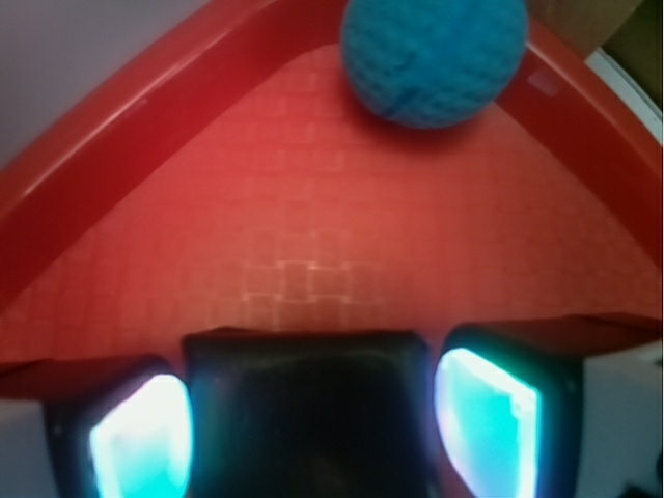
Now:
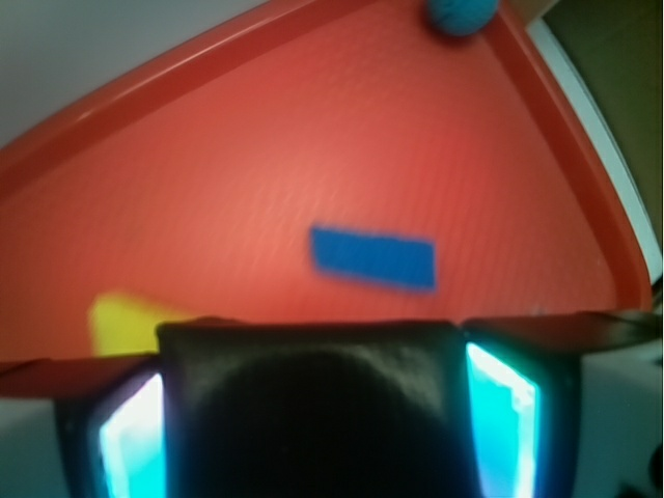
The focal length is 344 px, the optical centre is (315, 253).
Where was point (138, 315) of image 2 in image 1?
out of view
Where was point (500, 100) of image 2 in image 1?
[573, 240]
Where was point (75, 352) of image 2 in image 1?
out of view
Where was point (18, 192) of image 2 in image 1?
out of view
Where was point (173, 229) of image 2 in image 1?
out of view
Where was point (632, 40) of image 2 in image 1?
out of view
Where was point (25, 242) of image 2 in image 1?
out of view
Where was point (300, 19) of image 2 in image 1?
[46, 213]
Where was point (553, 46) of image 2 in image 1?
[618, 79]
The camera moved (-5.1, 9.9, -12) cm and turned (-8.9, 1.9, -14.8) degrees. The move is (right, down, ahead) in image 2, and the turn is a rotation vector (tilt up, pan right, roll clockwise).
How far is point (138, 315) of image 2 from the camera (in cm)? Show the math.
Match in image 1: out of view, so can't triangulate
Estimated depth ≈ 17.8 cm
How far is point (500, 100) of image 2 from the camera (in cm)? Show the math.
Match in image 1: (573, 240)
Lens distortion: too large to triangulate
Estimated depth ≈ 21.1 cm
